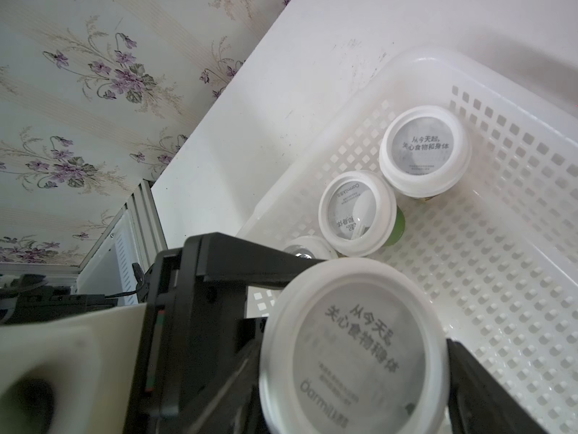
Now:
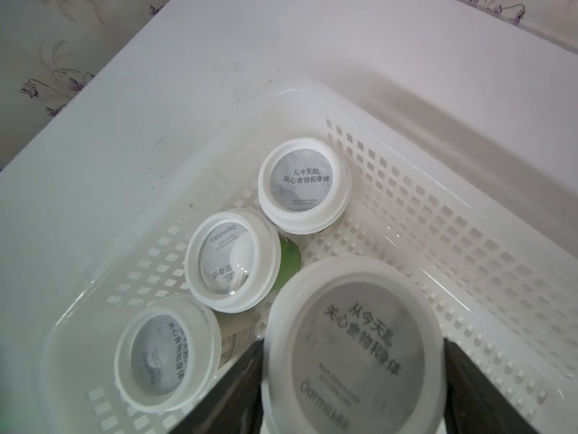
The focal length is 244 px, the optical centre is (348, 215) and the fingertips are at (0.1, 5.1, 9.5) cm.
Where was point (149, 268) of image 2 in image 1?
[292, 213]
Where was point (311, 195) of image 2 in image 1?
[428, 161]
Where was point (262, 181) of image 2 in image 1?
[385, 145]
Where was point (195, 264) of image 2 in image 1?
[326, 213]
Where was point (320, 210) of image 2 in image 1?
[436, 175]
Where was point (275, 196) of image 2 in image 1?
[395, 160]
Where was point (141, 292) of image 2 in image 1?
[284, 231]
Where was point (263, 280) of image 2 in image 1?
[379, 234]
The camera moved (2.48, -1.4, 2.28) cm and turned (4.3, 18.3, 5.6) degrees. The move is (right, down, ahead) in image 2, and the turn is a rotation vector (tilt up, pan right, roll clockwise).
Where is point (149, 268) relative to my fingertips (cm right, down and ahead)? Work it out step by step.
In image 1: (292, 213)
Lens distortion: small
Corrected for the turn = (292, 213) rotated by (-4.3, -18.3, -5.6) degrees = (201, 243)
Disparity in x = 201 - 149 = 52 px
Pixels from centre = 201 - 348 = -147 px
Depth = (focal length * move right - pixels from centre * move ahead) / disparity = (244 * 2.48 - (-147) * 2.28) / 52 = (605.12 - (-335.16)) / 52 = 940.28 / 52 = 18.1 cm
Right of the camera ≈ -14.9 cm
Down from the camera ≈ 3.7 cm
Offset = (right, down, depth) - fingertips = (-14.9, 3.7, 18.1) - (0.1, 5.1, 9.5) = (-15.0, -1.4, 8.6) cm
If I closed now, would that point be between the fingertips? no
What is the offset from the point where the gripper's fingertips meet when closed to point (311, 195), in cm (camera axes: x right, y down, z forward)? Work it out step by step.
In image 1: (428, 161)
Lens distortion: small
Corrected for the turn = (428, 161) rotated by (-4.3, -18.3, -5.6) degrees = (343, 179)
Disparity in x = 343 - 311 = 32 px
Pixels from centre = 343 - 348 = -5 px
Depth = (focal length * move right - pixels from centre * move ahead) / disparity = (244 * 2.48 - (-5) * 2.28) / 32 = (605.12 - (-11.4)) / 32 = 616.52 / 32 = 19.3 cm
Right of the camera = (x - centre x) * depth / focal length = (311 - 348) * 19.3 / 244 = -2.9 cm
Down from the camera = (y - centre y) * depth / focal length = (195 - 215) * 19.3 / 244 = -1.6 cm
Offset = (right, down, depth) - fingertips = (-2.9, -1.6, 19.3) - (0.1, 5.1, 9.5) = (-3.0, -6.7, 9.8) cm
If I closed now, would that point be between the fingertips? no
